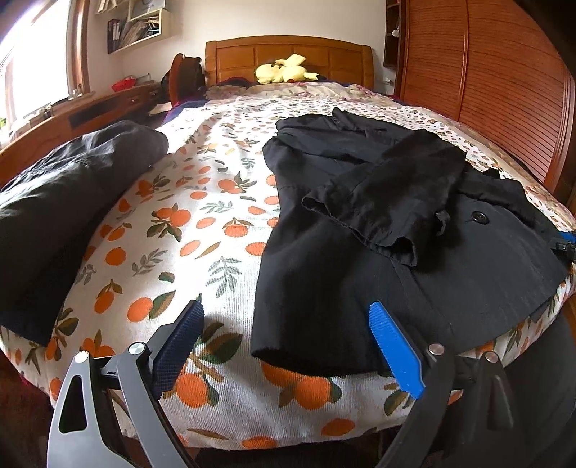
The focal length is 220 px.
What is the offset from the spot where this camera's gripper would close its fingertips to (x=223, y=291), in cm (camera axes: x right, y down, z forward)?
(-3.9, -0.4, 0.2)

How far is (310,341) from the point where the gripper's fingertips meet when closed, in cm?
4.1

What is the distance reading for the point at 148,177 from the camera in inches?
11.52

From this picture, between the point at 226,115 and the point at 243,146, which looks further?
the point at 226,115

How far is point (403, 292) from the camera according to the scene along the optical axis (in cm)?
12.9

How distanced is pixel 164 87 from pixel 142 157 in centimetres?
181.2

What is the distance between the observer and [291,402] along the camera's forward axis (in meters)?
0.091

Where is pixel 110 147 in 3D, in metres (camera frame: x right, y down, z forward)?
(-0.235, -0.127, 0.205)

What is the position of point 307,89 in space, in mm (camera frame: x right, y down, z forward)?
(145, -1060, 1268)

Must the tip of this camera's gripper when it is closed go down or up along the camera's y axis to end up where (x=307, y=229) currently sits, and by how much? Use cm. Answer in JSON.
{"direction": "up", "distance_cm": 4.5}

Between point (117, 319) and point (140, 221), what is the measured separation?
0.395 ft

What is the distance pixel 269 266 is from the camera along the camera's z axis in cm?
12.2

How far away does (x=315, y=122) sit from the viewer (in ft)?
1.616

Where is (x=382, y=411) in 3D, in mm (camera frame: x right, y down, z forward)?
(54, 95, 89)

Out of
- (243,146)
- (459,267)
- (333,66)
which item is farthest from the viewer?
(333,66)

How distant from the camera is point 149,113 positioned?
1.166 m

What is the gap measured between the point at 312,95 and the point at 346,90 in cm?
35.6

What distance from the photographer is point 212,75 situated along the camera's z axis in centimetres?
139.4

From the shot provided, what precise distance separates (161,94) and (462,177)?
6.982ft

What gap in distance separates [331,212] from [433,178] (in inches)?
7.69

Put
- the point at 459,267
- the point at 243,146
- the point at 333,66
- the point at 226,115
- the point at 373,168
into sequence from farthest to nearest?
the point at 333,66 > the point at 226,115 > the point at 243,146 > the point at 373,168 > the point at 459,267

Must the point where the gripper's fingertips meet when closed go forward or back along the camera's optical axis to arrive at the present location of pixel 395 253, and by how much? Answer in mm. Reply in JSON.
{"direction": "forward", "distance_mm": 24}

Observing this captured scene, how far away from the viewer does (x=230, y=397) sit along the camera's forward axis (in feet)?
0.302

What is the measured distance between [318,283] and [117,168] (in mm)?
272

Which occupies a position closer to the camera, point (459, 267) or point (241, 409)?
point (241, 409)

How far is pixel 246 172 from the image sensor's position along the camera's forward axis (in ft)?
1.019

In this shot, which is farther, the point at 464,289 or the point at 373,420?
the point at 464,289
